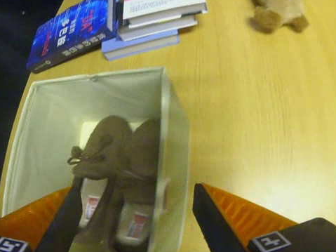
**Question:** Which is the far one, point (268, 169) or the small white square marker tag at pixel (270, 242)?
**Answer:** Point (268, 169).

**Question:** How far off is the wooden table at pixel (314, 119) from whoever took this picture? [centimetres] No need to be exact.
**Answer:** 33 cm.

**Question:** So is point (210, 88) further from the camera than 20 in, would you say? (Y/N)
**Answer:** N.

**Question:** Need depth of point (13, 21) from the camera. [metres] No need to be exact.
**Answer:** 0.71 m.

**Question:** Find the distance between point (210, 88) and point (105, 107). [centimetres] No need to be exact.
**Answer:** 19 cm.

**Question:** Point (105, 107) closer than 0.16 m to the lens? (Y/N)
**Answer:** N.

